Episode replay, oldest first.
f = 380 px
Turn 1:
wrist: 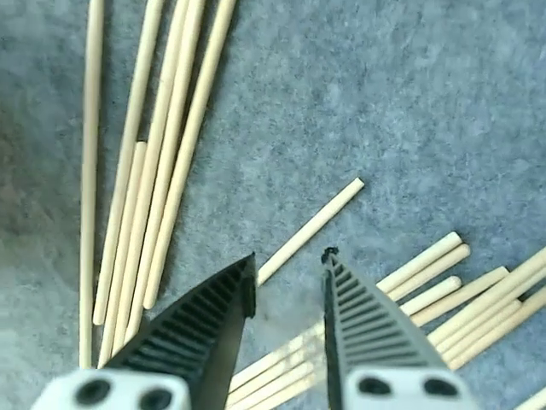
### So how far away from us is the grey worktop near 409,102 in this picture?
15.1cm

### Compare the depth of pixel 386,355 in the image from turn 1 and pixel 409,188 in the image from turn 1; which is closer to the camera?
pixel 386,355 in the image from turn 1

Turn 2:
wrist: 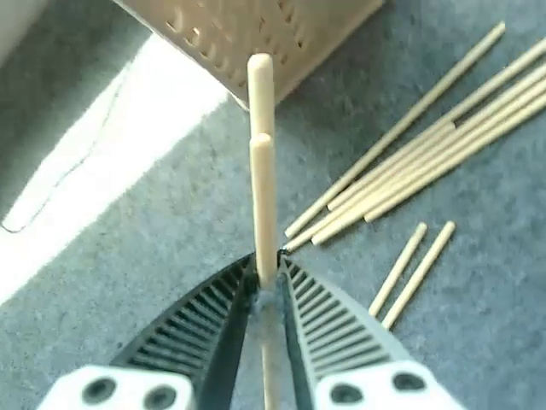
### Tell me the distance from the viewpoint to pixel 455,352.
24.4cm

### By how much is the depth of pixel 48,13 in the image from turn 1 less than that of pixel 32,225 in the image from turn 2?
19.2cm

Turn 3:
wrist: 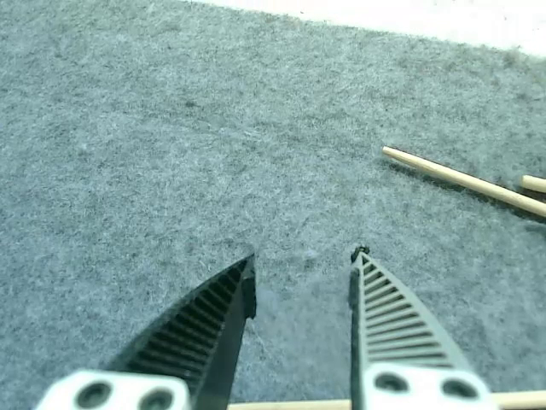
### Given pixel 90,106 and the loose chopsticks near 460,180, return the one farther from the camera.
pixel 90,106

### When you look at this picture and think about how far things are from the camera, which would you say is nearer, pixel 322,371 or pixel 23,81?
pixel 322,371

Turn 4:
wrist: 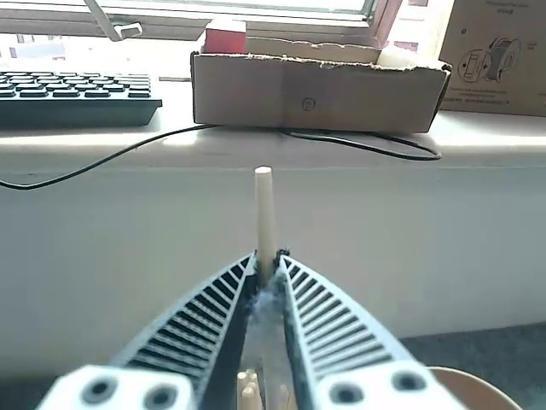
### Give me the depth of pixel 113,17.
52.9cm

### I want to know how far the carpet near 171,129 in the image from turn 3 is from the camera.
21.0cm

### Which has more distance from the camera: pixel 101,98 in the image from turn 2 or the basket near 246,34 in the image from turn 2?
pixel 101,98 in the image from turn 2

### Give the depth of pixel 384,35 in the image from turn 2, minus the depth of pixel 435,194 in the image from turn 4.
-9.0cm

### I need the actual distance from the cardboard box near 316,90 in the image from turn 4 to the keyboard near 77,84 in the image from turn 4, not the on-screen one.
17.4cm

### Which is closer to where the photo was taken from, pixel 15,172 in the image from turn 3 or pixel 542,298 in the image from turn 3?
pixel 542,298 in the image from turn 3

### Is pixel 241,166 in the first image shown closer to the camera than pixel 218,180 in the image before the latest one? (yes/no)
yes

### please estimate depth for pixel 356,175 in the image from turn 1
16.1cm

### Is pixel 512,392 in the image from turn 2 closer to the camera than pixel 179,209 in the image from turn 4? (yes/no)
yes

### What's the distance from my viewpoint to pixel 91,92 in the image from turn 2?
34.6cm

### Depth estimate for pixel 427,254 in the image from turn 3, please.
16.8cm

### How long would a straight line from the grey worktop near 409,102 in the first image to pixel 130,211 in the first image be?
12.9cm

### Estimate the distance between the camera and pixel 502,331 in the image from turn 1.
16.6cm

